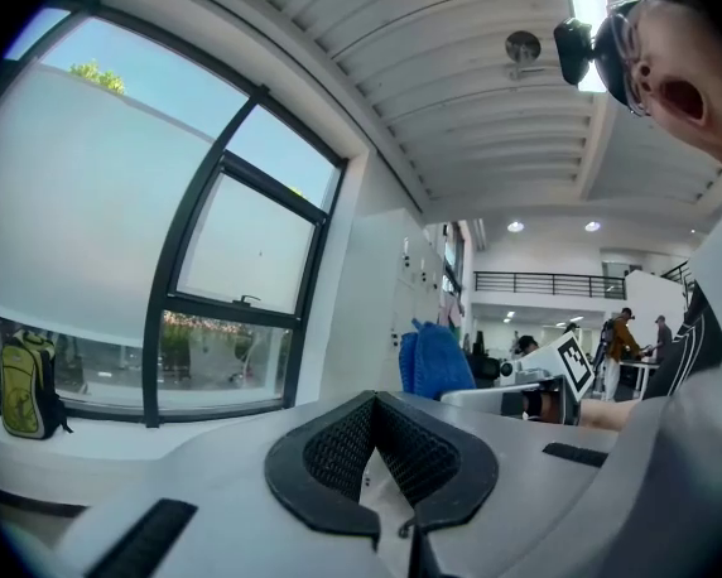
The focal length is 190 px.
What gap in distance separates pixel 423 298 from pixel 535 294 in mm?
4147

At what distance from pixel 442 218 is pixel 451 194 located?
33.5 centimetres

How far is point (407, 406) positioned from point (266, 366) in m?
1.491

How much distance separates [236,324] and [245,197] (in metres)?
0.802

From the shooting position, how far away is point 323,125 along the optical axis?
4.062 ft

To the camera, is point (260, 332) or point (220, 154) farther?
point (260, 332)

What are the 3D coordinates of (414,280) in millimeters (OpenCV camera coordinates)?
(335, -53, 1166)

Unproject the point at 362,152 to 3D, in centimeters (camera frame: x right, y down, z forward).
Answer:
(0.6, -117.8, 145.7)

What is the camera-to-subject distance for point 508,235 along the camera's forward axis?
3.971 metres

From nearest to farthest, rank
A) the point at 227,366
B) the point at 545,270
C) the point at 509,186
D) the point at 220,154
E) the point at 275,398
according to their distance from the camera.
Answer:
the point at 220,154 < the point at 227,366 < the point at 275,398 < the point at 509,186 < the point at 545,270

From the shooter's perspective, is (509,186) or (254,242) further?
(509,186)

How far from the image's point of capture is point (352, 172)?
4.812 feet

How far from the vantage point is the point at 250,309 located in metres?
1.080

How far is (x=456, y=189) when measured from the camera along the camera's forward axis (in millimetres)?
1973

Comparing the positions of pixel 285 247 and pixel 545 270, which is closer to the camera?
pixel 285 247

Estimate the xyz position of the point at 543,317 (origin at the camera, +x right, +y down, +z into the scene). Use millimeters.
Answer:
(4209, 610, 3334)

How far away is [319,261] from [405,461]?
1.415m

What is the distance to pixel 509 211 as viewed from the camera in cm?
171.4

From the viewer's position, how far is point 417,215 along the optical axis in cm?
213.7

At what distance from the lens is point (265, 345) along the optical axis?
1.273 metres

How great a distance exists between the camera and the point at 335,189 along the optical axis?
4.895 feet

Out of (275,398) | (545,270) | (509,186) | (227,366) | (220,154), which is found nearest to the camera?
(220,154)

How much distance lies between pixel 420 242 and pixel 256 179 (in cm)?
113.3
